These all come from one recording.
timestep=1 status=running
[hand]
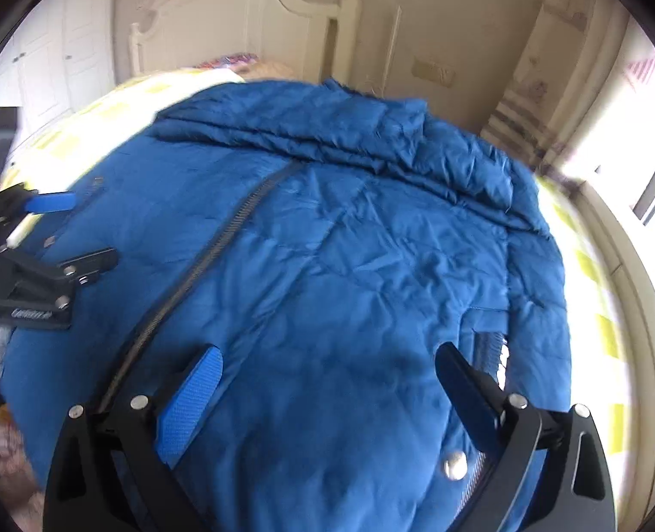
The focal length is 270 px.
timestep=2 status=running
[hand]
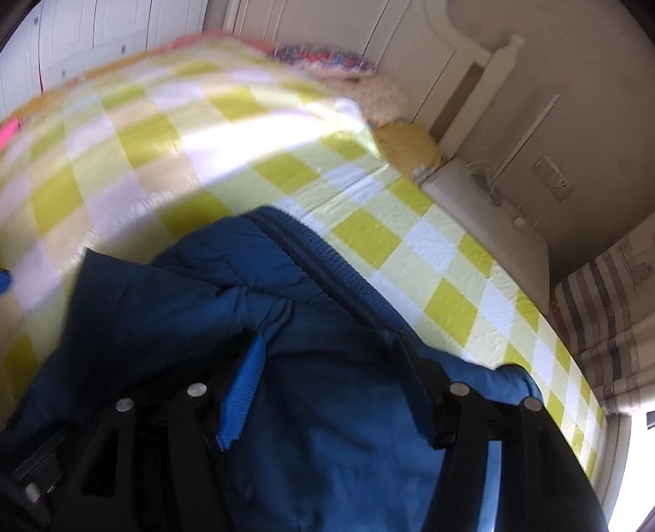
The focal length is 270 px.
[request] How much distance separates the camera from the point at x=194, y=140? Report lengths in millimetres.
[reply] 222 mm.
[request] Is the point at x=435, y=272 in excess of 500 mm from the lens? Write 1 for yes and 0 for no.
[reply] 0
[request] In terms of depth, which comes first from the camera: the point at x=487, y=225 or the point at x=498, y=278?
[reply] The point at x=498, y=278.
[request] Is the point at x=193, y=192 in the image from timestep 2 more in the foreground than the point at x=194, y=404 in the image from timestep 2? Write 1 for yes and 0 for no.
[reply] 0
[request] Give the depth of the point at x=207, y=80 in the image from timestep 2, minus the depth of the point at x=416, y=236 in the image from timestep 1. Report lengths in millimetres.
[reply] 67 mm.
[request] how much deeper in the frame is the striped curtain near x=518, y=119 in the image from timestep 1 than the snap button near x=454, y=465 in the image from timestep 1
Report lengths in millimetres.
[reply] 490 mm.
